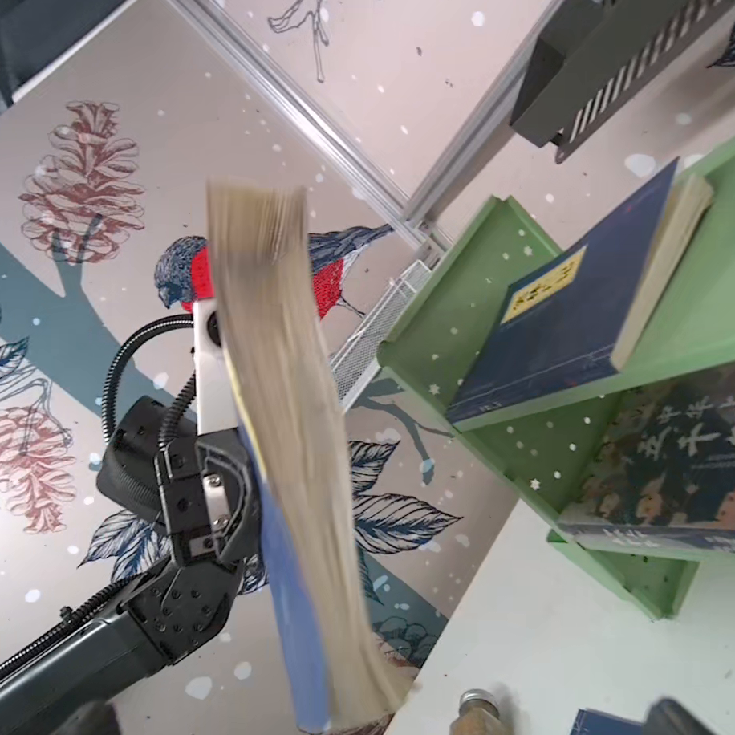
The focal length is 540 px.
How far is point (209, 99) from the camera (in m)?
0.868
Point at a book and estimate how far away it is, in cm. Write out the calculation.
Pixel: (563, 336)
Edge pixels: (448, 417), (698, 225)
Span in pixels = sqrt((698 - 448)^2 + (417 - 225)^2) = 315 px
Physical span: about 20.0 cm
Distance from the camera = focal length * physical span / span in pixels = 540 * 20.0 / 315 = 34.3 cm
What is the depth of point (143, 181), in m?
0.821
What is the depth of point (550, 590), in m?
0.666
